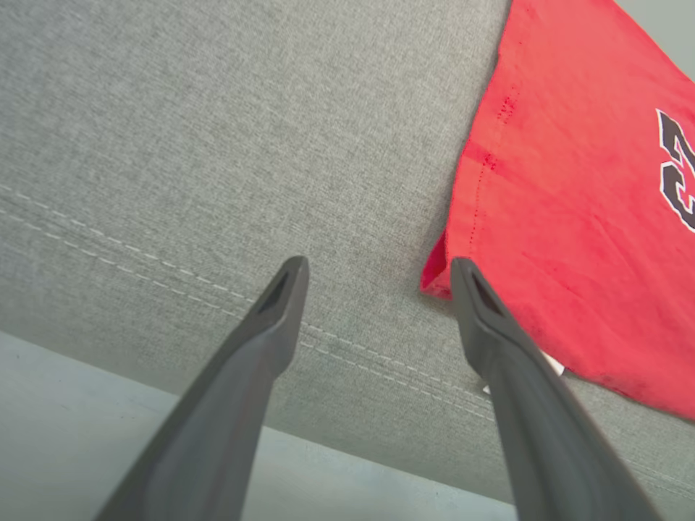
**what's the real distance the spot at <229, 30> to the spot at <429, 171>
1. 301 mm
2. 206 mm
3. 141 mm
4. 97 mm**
4. 97 mm

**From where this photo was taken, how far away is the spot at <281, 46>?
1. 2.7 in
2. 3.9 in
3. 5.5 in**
3. 5.5 in

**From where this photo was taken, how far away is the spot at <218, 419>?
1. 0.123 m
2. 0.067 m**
2. 0.067 m

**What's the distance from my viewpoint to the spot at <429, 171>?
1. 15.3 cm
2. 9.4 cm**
1. 15.3 cm

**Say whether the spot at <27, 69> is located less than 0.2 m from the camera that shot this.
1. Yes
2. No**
1. Yes

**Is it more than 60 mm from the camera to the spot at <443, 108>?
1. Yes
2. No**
1. Yes

